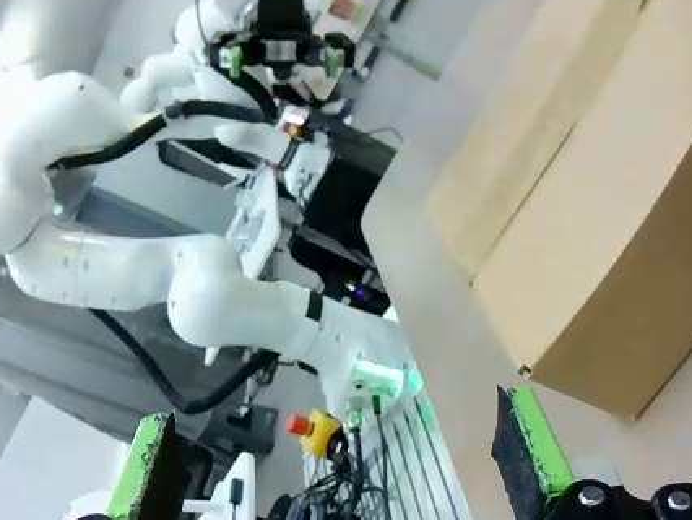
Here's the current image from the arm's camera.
How far off is pixel <434, 268> from whoever took this picture in centimeters? Number only. Answer: 69.9
Which one is more in the foreground, pixel <233, 475> or pixel <670, 52>? Answer: pixel <670, 52>
What is the distance between the camera and pixel <124, 299> in centimeters? Number only. Answer: 77.6
Tell me the distance from the camera to pixel <689, 33>. (Unit: centimeters) Number only. Answer: 26.8
How far is pixel <124, 299> to pixel <679, 252> in centimeters? Number only. Answer: 69.3
Of the two, pixel <283, 207> and pixel <679, 252>, which is closest to the camera? Answer: pixel <679, 252>
How far are pixel <670, 52> and pixel <233, 475> from each other in centimeters? Number only. Answer: 108.3
